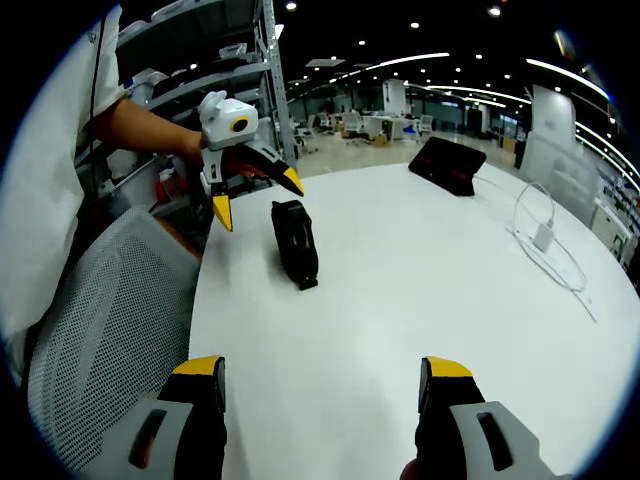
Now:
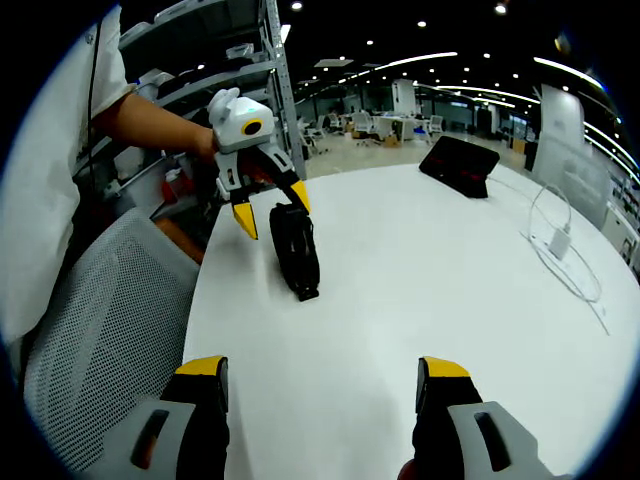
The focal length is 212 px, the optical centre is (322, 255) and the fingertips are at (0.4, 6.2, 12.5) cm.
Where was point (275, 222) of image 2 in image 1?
[277, 218]
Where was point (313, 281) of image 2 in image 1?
[312, 273]
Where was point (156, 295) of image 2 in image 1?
[159, 292]
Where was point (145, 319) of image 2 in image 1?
[149, 315]
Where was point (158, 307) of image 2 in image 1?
[161, 303]
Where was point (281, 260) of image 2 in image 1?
[282, 254]
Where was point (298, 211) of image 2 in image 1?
[297, 207]
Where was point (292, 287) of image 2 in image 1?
[293, 277]
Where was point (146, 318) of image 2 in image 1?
[150, 314]
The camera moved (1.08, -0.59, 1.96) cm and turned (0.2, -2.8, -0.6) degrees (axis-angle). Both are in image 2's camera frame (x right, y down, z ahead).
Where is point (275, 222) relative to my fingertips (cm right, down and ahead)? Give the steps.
Same point in image 1: (277, 218)
Lens distortion: small
Corrected for the turn = (277, 218) rotated by (-0.2, 2.8, 0.6) degrees = (288, 219)
Disparity in x = 288 − 275 = 13 px
Pixels from centre = 288 − 322 = -34 px
Depth = (focal length × move right − pixels from centre × move ahead) ÷ disparity = (212 × 1.08 − (-34) × 1.96) ÷ 13 = (228.96 − (-66.64)) ÷ 13 = 295.6 ÷ 13 = 22.7 cm
Right of the camera ≈ -5.2 cm
Down from the camera ≈ -3.6 cm
From the fingertips = (right, down, depth) − fingertips = (-5.2, -3.6, 22.7) − (0.4, 6.2, 12.5) = (-5.6, -9.8, 10.2) cm
Between the fingers? no
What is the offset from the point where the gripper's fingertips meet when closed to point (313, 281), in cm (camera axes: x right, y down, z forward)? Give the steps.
Same point in image 1: (312, 273)
Lens distortion: small
Corrected for the turn = (312, 273) rotated by (-0.2, 2.8, 0.6) degrees = (322, 274)
Disparity in x = 322 − 313 = 9 px, too small to triangulate
Depth ≈ 23.8 cm
Right of the camera = (x − centre x) × depth ÷ focal length = (313 − 322) × 23.8 ÷ 212 = -1.0 cm
Down from the camera = (y − centre y) × depth ÷ focal length = (281 − 255) × 23.8 ÷ 212 = 2.9 cm
From the fingertips = (right, down, depth) − fingertips = (-1.0, 2.9, 23.8) − (0.4, 6.2, 12.5) = (-1.4, -3.3, 11.3) cm
Between the fingers? no
